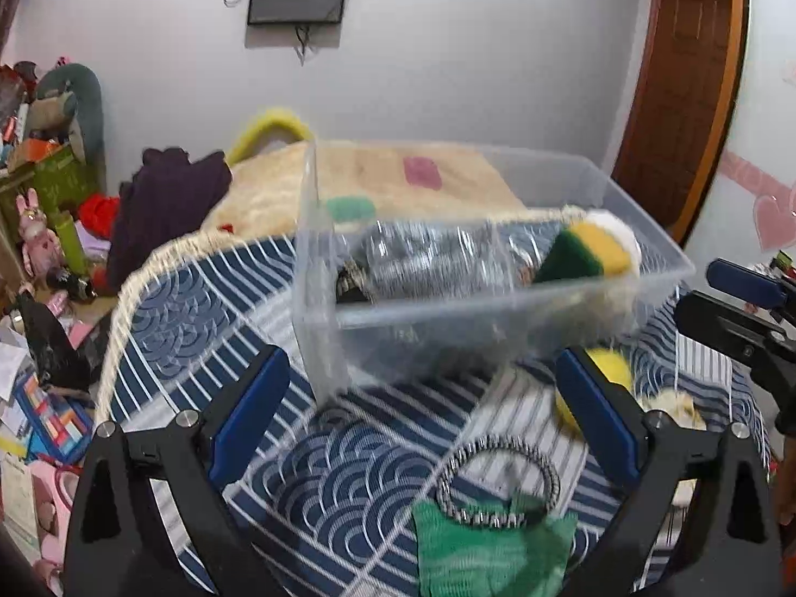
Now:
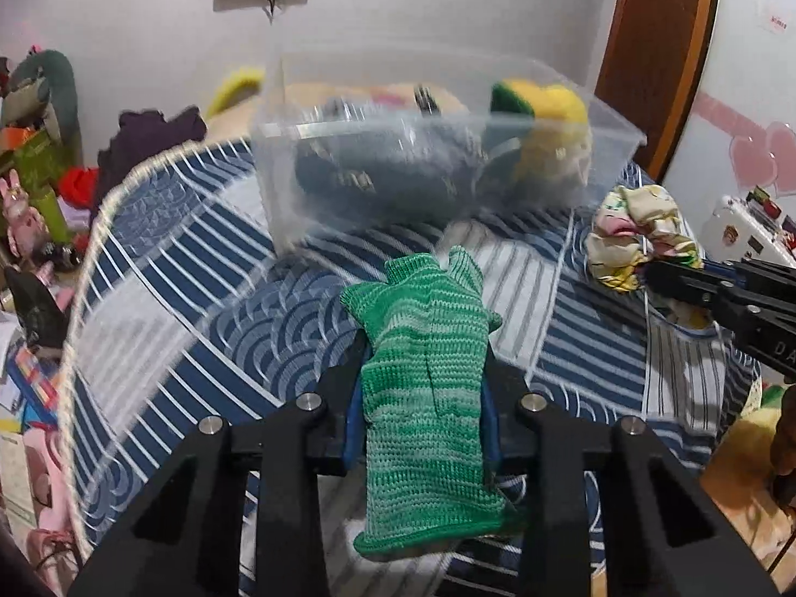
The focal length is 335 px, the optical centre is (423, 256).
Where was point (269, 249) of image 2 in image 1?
[308, 394]
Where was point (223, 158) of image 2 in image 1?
[251, 262]
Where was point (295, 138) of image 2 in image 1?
[339, 325]
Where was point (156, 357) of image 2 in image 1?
hidden
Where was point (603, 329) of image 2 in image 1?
hidden
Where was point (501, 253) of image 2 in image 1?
[542, 402]
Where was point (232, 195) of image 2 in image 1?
[265, 321]
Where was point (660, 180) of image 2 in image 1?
[684, 241]
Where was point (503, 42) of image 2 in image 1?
[532, 96]
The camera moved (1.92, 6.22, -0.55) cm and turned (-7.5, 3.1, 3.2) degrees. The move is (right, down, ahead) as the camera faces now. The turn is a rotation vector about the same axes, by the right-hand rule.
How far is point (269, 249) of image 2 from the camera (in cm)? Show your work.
Same point in image 1: (308, 394)
Lens distortion: too large to triangulate
Estimated depth: about 17.5 cm
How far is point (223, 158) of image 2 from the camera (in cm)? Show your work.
Same point in image 1: (251, 262)
Lens distortion: too large to triangulate
Estimated depth: about 22.7 cm
